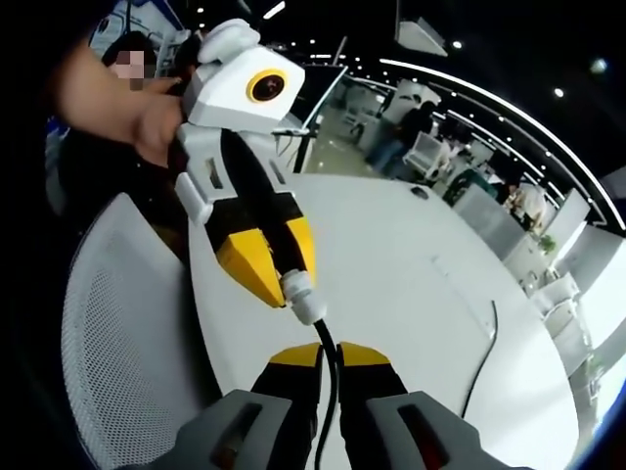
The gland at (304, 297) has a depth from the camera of 4.5in.
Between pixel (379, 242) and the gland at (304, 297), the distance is 17.1in.
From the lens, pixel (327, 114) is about 168.3in away.
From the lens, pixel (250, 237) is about 4.3in away.
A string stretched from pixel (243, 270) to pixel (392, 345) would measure 12.2in.
